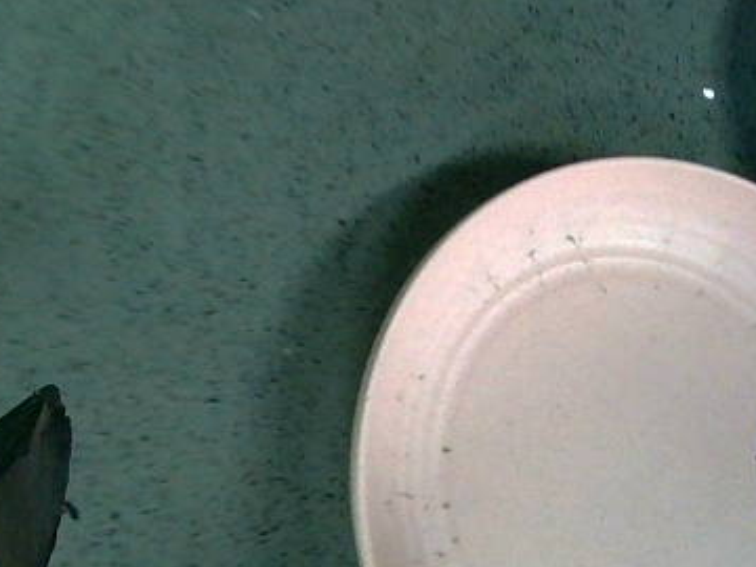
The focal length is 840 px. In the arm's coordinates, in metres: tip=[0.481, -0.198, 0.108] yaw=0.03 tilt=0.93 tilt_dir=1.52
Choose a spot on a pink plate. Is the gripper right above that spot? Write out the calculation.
Pink plate: at (574, 565)
Where the gripper would land: (286, 531)
Offset right in the picture ≈ 0.100 m
Offset up in the picture ≈ -0.009 m
Picture right, in the arm's axes = (cos(yaw), sin(yaw)) = (cos(0.03), sin(0.03)) = (1.000, 0.030)
Picture up, in the arm's axes = (-sin(yaw), cos(yaw)) = (-0.030, 1.000)
Move = offset right × picture right + offset up × picture up = 0.100 × (1.000, 0.030) + (-0.009) × (-0.030, 1.000) = (0.100, -0.006) m
New position = tip + move = (0.481, -0.198) + (0.100, -0.006) = (0.581, -0.204) m
Distance to move = √(0.100² + (-0.006)²) = 0.100 m
Lined up (within 0.02 m)? 0.100 ≥ 0.02, so no
